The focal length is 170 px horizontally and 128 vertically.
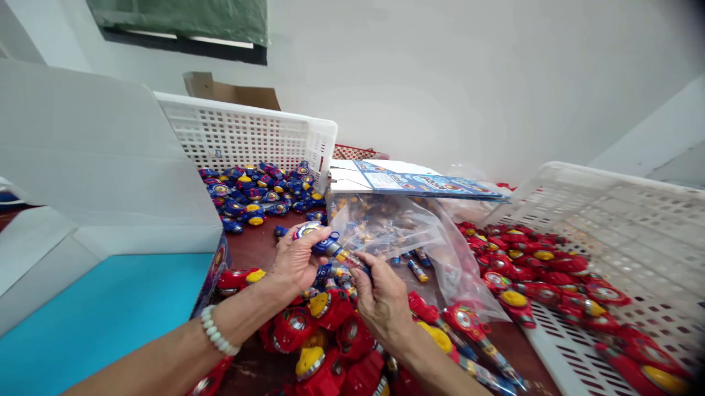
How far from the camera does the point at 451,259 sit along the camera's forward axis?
449 millimetres

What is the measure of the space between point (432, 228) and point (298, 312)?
0.363 m

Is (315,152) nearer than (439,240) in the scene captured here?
No

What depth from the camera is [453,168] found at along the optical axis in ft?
3.384

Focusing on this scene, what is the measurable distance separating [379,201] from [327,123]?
0.408 metres

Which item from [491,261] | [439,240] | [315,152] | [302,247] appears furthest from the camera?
[315,152]

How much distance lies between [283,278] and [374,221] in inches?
15.31

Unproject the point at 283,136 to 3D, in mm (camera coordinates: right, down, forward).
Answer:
(-239, -320, 679)

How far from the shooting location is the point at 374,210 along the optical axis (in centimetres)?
63.0

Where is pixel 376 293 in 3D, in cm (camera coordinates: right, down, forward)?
(3.9, 15.5, 21.0)

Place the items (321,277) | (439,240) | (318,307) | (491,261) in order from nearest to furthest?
(318,307) < (321,277) < (439,240) < (491,261)

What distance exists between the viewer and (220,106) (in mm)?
471

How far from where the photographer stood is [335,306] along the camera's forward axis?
257 mm

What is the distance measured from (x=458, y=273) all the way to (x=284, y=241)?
413 millimetres

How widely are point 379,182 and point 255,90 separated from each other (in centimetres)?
83.5

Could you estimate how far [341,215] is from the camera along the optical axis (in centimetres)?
49.7

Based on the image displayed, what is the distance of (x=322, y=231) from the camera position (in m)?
0.264

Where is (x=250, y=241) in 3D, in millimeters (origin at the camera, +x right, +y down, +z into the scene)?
(-268, 164, 490)

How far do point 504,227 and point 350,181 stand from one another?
582 mm

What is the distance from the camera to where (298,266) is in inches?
8.46

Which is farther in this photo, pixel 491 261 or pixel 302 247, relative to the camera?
pixel 491 261

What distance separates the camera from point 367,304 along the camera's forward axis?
20.6 cm
